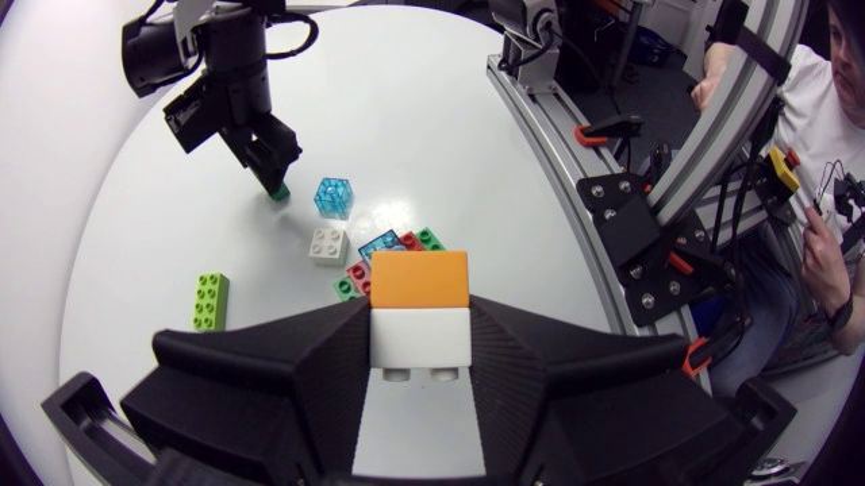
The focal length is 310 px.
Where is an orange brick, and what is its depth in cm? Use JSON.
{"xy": [419, 277], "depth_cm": 9.6}
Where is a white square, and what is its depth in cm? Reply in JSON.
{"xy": [329, 247], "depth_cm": 28.0}
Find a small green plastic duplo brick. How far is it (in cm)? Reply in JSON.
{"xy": [211, 292], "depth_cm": 26.0}
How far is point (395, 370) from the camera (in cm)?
8.9
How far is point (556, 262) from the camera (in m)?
0.28
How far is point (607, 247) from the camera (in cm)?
23.6
